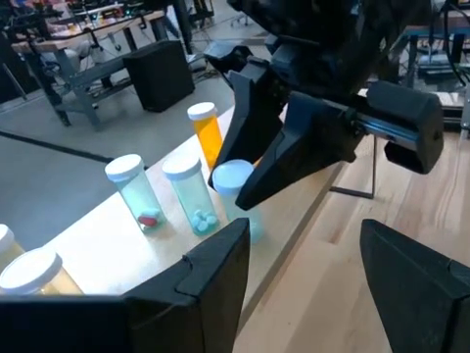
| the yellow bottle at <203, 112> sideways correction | 8.5 cm left |
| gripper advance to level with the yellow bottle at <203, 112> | 20.6 cm |
